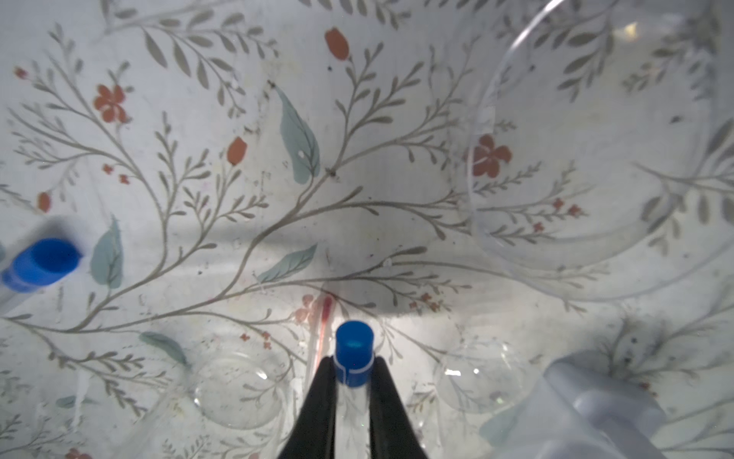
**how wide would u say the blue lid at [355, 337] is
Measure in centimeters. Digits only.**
1.2

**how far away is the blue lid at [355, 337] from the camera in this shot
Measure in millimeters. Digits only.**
83

